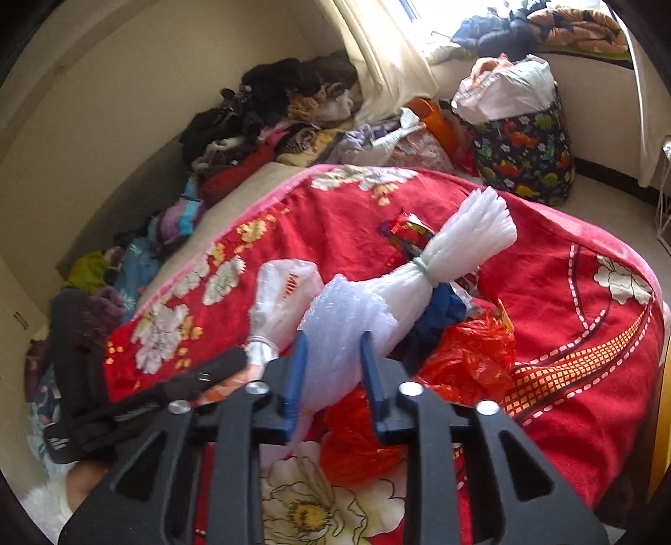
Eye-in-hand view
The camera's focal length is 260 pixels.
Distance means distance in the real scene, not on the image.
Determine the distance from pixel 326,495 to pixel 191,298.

I get 44.3 centimetres.

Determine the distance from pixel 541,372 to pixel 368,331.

I get 12.8 centimetres.

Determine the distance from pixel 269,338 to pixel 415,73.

I get 165.5 centimetres.

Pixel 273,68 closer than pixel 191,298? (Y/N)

N.

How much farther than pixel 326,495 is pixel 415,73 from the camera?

Pixel 415,73 is 100.0 centimetres farther back.

